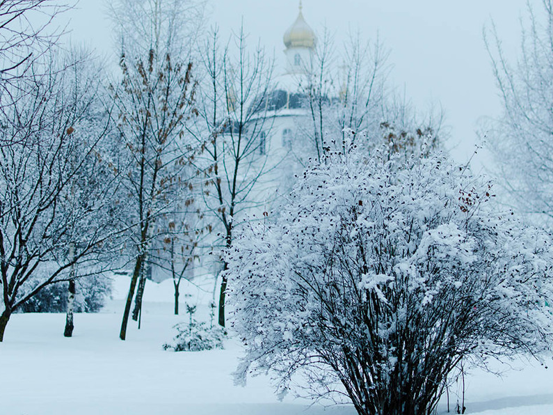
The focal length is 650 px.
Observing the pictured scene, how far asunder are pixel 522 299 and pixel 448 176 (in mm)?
1319

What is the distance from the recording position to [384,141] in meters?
17.5

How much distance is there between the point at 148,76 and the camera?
14.4 meters

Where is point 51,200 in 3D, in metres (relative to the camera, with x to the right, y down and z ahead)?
(-4.17, -0.12, 12.14)

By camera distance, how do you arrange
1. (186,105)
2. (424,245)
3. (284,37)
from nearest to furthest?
(424,245) → (186,105) → (284,37)

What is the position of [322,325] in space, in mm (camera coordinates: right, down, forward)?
(413, 1060, 5850)

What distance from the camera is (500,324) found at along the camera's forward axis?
6.02m

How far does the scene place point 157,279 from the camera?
3683cm

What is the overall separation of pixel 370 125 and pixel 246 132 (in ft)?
16.2

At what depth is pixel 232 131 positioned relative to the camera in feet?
53.5

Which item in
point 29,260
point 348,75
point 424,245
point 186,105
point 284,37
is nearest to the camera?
point 424,245

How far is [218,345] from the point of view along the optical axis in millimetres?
13158

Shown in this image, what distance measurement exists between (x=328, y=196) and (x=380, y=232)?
1.90 feet

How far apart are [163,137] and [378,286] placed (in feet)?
30.5

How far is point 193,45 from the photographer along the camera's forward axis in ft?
56.3

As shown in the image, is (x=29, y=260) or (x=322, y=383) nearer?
(x=322, y=383)

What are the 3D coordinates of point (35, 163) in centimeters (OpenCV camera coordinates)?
(-492, -89, 1338)

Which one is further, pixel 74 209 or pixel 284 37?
pixel 284 37

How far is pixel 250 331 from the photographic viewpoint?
6.20 metres

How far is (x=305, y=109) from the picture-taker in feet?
108

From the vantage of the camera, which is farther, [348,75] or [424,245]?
[348,75]

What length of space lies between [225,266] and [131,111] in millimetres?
4485

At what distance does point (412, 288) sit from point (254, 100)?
11.7m
